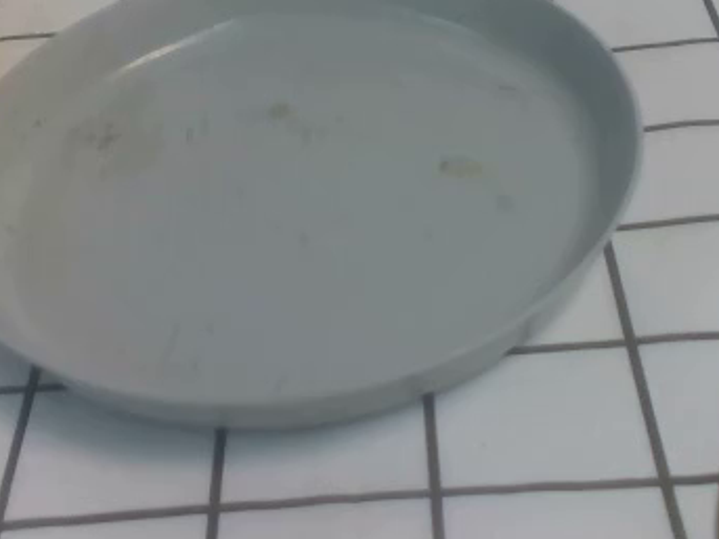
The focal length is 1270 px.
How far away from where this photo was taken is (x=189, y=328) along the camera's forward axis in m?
0.321

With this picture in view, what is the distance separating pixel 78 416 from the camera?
307mm

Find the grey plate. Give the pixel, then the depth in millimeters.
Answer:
(288, 185), 358 millimeters

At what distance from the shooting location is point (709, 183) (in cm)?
34.2

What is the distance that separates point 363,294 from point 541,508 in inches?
2.99

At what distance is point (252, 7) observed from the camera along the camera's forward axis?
41.7 centimetres

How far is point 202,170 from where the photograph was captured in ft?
1.204

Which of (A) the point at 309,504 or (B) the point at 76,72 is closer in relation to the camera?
(A) the point at 309,504

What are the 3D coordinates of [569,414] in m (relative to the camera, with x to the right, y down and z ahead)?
(0.048, 0.033, 0.291)

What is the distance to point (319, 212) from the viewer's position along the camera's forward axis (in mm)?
347

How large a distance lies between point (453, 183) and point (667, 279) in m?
0.065

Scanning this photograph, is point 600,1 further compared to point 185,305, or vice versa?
point 600,1

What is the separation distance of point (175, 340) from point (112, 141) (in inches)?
3.51

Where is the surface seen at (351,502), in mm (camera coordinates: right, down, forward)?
(-2, 51, 280)

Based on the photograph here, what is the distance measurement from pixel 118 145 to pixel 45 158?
0.022m

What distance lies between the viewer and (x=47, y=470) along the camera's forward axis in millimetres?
297

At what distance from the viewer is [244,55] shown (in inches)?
16.05

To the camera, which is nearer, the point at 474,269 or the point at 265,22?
the point at 474,269
